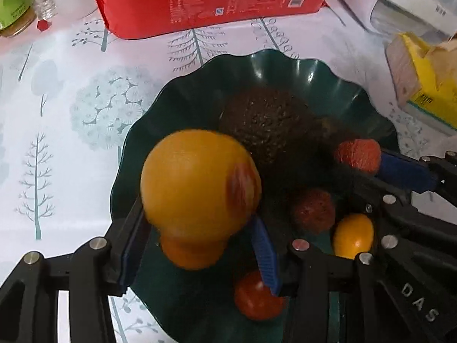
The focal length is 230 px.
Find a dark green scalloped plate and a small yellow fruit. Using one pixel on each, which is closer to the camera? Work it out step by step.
Dark green scalloped plate: pixel (192, 305), depth: about 12.1 cm
Small yellow fruit: pixel (200, 180), depth: about 8.2 cm
Comparison: 8.2 < 12.1
Answer: small yellow fruit
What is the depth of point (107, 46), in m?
0.228
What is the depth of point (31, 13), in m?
0.254
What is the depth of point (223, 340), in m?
0.106
